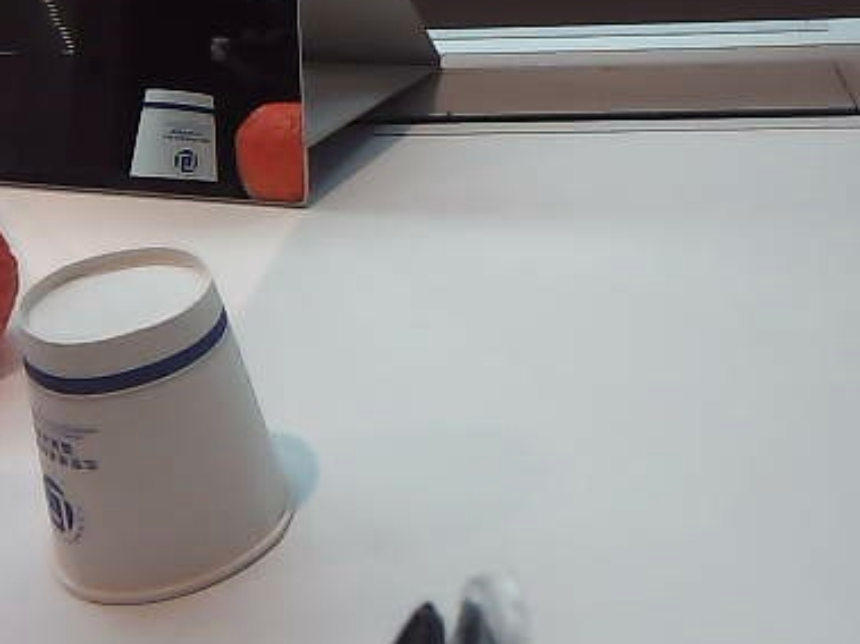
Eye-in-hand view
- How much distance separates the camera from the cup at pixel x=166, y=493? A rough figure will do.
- I'd say 30 centimeters.
